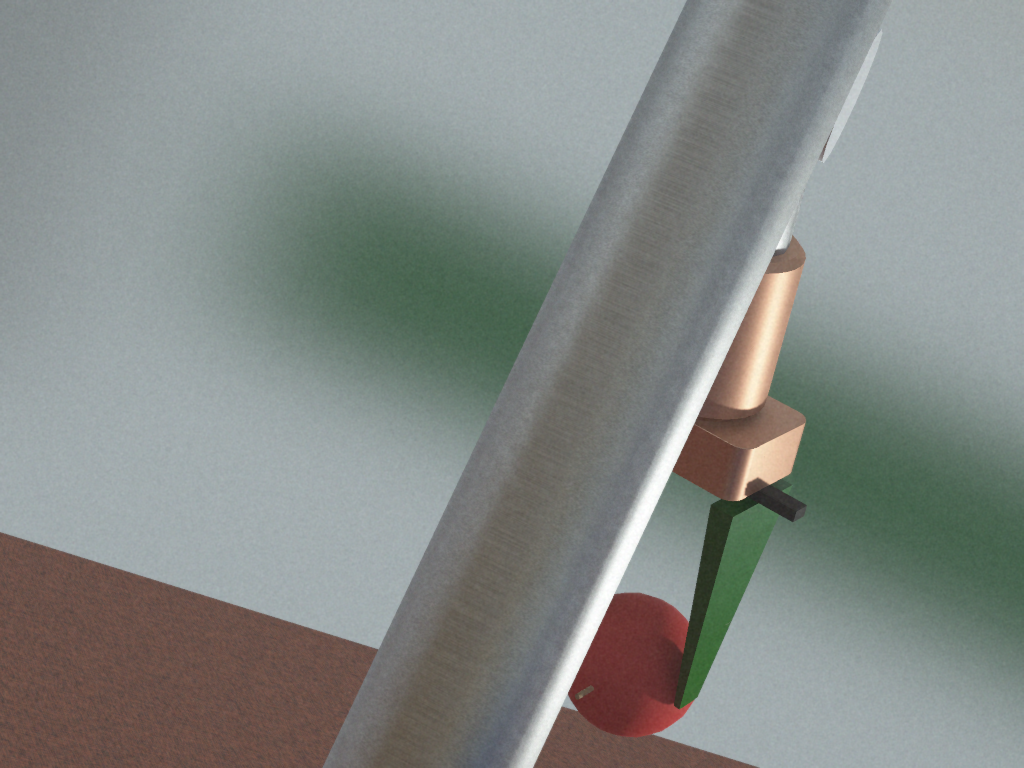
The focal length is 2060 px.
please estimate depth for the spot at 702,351 Roughly 43.5 centimeters.
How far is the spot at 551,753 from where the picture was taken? Roughly 496.0 centimeters.
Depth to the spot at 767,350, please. Roughly 80.8 centimeters.
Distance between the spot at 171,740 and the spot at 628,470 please Roughly 358.7 centimeters.
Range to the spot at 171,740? Roughly 389.3 centimeters.
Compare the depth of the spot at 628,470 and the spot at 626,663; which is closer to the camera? The spot at 628,470.
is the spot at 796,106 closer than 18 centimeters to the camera No.
